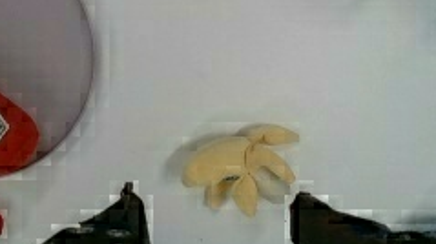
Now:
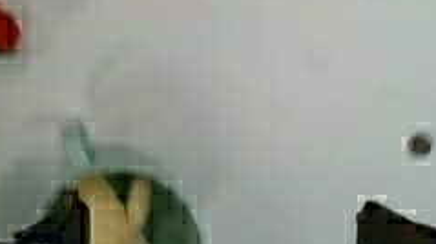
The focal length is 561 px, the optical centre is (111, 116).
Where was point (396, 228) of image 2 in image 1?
on the gripper
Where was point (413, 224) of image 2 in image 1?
on the gripper
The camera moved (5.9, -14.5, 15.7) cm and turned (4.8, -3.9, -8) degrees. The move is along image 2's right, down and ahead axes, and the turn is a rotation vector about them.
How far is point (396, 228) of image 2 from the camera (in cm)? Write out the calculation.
Same point in image 1: it moves with the camera, so can't triangulate
Estimated depth ≈ 14.9 cm
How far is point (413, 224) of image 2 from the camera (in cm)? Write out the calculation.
Same point in image 1: it moves with the camera, so can't triangulate
Estimated depth ≈ 14.6 cm
